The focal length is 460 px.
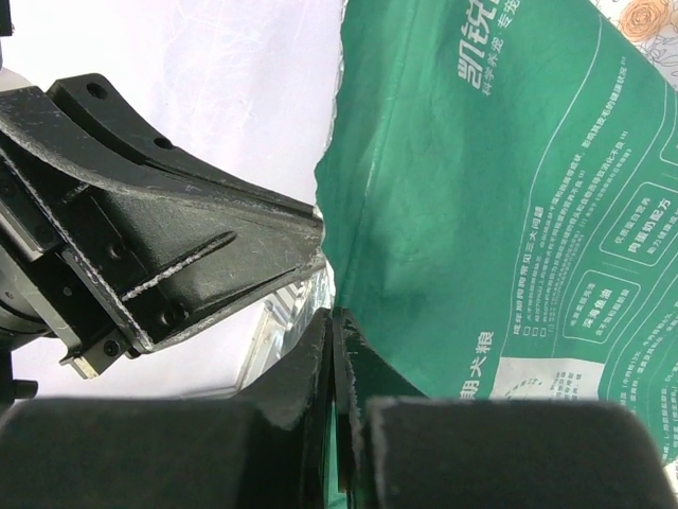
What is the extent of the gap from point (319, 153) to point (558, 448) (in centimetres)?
69.5

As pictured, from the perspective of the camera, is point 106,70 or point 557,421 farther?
point 106,70

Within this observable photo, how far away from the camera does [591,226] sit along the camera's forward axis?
6.86 inches

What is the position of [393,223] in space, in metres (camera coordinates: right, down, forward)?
(0.017, -0.010, 0.144)

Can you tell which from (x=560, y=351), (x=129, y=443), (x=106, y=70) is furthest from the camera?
(x=106, y=70)

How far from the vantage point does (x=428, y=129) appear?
0.141 metres

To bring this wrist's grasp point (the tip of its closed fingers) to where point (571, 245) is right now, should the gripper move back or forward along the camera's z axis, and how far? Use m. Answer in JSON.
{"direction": "forward", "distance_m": 0.026}

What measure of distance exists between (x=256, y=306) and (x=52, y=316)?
2.217ft

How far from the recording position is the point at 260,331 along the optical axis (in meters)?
0.826

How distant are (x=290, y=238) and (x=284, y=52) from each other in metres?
0.511

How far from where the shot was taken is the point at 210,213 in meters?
0.148

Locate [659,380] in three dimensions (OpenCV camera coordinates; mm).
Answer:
(145, 57, 205)

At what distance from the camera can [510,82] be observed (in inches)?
5.87

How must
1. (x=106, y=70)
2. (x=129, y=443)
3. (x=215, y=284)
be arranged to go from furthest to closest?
(x=106, y=70)
(x=215, y=284)
(x=129, y=443)

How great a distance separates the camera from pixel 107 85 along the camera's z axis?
17.2cm

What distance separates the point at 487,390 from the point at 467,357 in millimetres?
17

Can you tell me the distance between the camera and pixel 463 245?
154mm

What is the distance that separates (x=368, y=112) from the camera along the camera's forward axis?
0.134 metres

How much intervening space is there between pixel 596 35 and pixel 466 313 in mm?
102

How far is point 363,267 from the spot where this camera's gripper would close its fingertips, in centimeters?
1.9

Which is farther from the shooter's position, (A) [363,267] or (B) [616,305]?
(B) [616,305]

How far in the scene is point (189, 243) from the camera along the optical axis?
0.512 feet

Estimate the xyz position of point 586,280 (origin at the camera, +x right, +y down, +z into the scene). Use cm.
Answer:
(9.9, 1.0, 18.3)

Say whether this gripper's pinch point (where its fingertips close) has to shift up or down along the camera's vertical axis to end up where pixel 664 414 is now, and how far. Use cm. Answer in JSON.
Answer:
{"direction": "down", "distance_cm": 5.3}

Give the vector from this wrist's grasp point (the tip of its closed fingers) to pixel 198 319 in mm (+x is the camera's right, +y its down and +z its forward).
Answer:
(-49, 4, 16)

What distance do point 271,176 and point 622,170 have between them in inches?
21.88

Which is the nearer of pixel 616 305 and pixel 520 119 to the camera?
pixel 520 119
